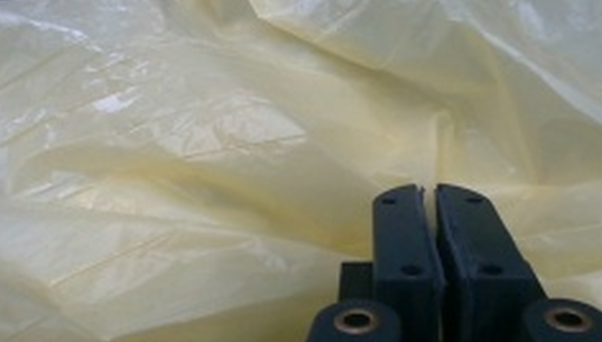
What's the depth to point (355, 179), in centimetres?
14.6 centimetres
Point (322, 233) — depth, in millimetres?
150 millimetres
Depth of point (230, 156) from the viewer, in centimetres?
15.1 centimetres
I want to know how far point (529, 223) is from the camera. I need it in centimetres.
13.3 centimetres
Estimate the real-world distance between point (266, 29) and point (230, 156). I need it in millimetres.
56 millimetres
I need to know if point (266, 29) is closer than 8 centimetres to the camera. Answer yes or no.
No
